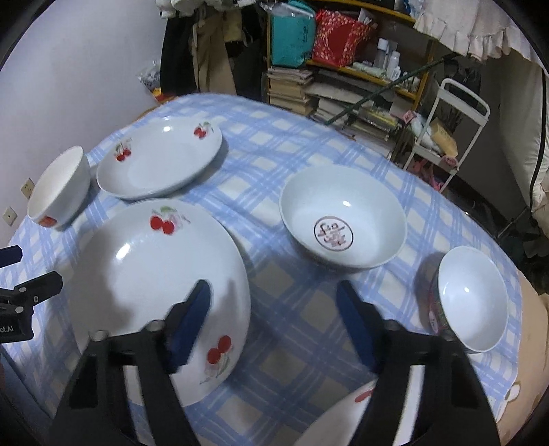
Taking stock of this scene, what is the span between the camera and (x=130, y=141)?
267 mm

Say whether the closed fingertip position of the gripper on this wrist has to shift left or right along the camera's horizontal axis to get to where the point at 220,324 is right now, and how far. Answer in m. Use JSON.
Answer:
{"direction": "left", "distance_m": 0.045}

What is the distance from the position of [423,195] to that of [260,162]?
0.786 ft

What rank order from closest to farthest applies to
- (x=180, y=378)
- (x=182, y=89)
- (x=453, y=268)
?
(x=180, y=378)
(x=453, y=268)
(x=182, y=89)

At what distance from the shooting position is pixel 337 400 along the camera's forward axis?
124 millimetres

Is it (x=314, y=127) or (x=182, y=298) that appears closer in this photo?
(x=182, y=298)

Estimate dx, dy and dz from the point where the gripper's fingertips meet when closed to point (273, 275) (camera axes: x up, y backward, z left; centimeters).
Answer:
(-0.5, -5.4, 0.1)

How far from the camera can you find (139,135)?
0.907ft

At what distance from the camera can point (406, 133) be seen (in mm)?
730

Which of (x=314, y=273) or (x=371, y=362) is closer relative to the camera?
(x=371, y=362)

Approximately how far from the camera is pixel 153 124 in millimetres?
286

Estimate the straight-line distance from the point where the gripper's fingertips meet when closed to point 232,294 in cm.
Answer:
4.9

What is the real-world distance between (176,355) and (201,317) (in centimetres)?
3.1

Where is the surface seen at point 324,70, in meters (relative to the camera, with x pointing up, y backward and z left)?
(0.694, -0.726, -0.221)

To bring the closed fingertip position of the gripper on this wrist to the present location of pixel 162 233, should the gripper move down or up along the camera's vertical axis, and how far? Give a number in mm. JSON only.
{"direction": "up", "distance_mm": 31}

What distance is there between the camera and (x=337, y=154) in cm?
28.2

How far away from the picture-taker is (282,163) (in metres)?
0.26

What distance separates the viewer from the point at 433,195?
256 mm

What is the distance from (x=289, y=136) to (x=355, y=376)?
0.32m

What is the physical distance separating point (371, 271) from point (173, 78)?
112.1 centimetres

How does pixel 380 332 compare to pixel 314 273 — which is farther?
pixel 314 273

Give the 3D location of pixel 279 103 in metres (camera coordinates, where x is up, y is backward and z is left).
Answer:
(0.616, -0.918, -0.029)

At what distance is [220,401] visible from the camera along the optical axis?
12.1 centimetres

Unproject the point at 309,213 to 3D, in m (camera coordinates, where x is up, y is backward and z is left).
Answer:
(0.015, -0.214, -0.036)

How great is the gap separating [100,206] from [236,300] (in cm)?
23.0

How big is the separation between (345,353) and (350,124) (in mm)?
971

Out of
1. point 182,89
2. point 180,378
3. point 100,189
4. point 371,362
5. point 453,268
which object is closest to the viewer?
point 371,362
